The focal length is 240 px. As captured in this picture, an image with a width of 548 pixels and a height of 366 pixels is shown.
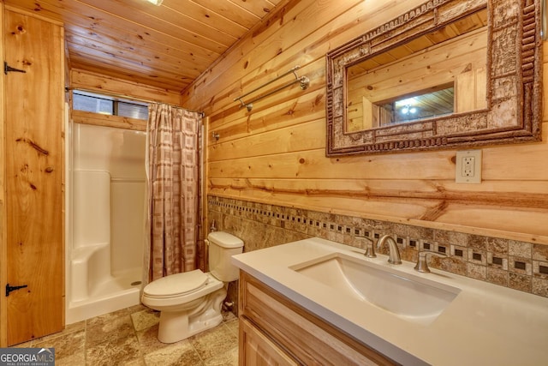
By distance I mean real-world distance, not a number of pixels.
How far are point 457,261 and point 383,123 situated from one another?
591mm

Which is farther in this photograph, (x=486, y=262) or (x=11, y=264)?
(x=11, y=264)

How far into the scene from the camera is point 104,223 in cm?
259

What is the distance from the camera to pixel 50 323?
1.77 metres

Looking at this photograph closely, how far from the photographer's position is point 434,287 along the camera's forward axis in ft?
2.55

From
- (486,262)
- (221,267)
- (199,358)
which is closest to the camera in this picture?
(486,262)

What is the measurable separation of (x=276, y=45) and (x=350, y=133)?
3.10 ft

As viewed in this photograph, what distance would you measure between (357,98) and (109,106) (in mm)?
2788

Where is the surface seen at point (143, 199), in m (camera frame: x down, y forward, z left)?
(0.20, 2.86, 1.58)

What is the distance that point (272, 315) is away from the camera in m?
0.85

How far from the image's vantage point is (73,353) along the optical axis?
158 cm

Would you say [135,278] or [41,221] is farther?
[135,278]

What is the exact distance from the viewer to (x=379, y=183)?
3.48 ft

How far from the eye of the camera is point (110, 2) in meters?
1.59

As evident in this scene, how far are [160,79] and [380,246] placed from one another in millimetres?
2895

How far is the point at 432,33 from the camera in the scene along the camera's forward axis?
89 centimetres

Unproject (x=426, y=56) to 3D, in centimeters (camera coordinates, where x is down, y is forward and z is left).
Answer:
(-49, 92, -59)

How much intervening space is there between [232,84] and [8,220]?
191 cm

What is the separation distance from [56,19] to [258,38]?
151 centimetres

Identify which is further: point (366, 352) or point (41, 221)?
point (41, 221)

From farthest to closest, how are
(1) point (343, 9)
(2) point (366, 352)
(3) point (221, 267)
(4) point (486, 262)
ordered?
(3) point (221, 267)
(1) point (343, 9)
(4) point (486, 262)
(2) point (366, 352)

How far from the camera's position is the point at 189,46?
2113 mm

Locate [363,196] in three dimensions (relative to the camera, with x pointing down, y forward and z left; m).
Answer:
(0.07, 1.12, -0.42)
